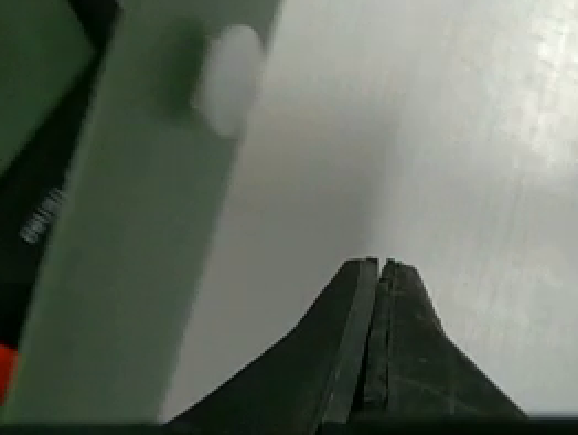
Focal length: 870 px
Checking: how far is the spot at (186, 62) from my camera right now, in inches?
6.3 inches
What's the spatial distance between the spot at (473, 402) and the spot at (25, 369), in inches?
2.9 inches
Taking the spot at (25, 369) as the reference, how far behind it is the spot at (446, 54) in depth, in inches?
8.2 inches
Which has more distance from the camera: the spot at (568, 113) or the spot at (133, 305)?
the spot at (568, 113)
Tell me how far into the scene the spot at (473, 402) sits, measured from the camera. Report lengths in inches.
3.3 inches
